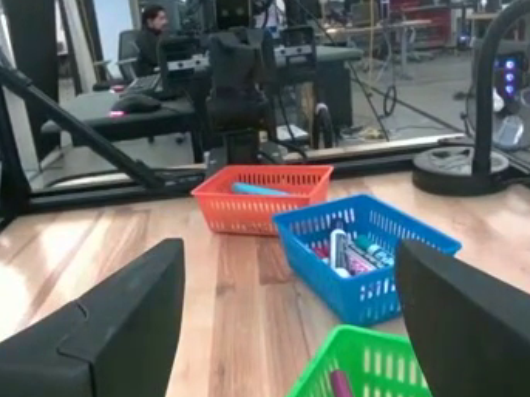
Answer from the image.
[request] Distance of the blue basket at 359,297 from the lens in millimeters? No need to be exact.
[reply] It's roughly 390 millimeters from the lens.
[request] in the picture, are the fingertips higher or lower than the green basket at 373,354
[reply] The fingertips are higher in the picture.
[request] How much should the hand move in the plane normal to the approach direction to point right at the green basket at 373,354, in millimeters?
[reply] Aligning the claw with the green basket at 373,354 in the gripper's frame takes 66 millimeters to the right and 156 millimeters down.
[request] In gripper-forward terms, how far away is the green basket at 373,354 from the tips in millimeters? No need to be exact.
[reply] The green basket at 373,354: 149 millimeters.
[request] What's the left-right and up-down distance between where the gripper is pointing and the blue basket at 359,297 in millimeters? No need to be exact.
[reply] Shift 77 millimeters to the right and 174 millimeters down.
